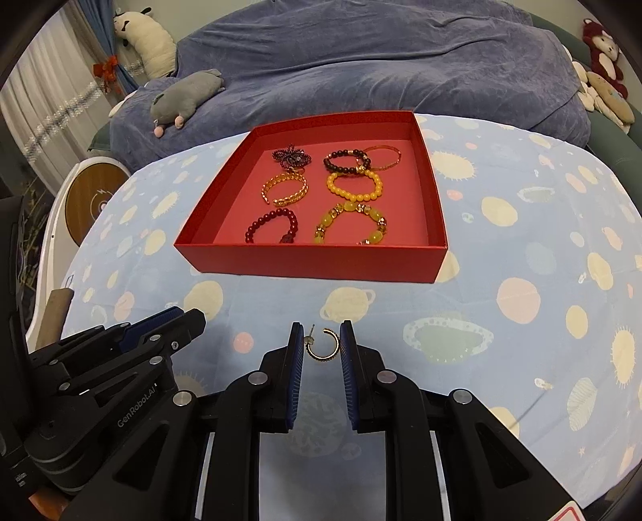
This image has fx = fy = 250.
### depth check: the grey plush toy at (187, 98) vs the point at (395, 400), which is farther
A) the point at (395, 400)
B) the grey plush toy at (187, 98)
B) the grey plush toy at (187, 98)

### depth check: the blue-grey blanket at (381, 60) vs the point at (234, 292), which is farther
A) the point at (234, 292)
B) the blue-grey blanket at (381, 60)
B) the blue-grey blanket at (381, 60)

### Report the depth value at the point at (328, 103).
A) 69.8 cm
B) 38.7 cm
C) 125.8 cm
A) 69.8 cm

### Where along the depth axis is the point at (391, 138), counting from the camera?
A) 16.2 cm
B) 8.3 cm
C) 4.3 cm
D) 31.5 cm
D) 31.5 cm

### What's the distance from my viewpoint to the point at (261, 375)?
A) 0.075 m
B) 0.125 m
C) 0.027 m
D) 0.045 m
A) 0.075 m

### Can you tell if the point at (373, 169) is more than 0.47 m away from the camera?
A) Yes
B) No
B) No

